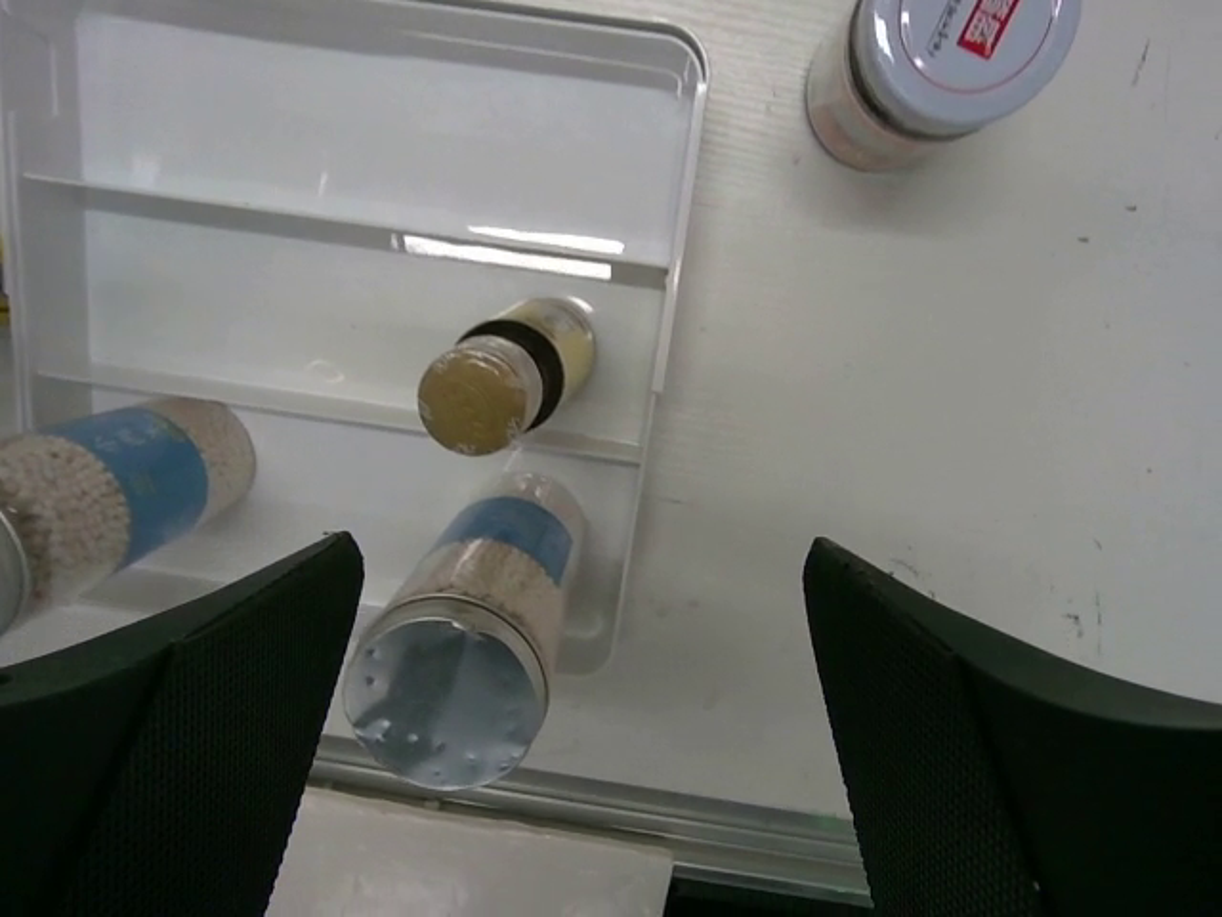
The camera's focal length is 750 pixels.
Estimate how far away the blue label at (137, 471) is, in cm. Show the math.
Real size: about 5.4 cm
Edge pixels: (103, 415), (176, 535)
Apparent size = sqrt((176 - 103)^2 + (535 - 415)^2) = 140 px
Distance from the camera = focal length * real size / apparent size = 750 * 5.4 / 140 = 28.9 cm
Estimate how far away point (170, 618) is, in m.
0.100
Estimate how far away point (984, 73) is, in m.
0.221
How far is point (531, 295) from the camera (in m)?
0.330
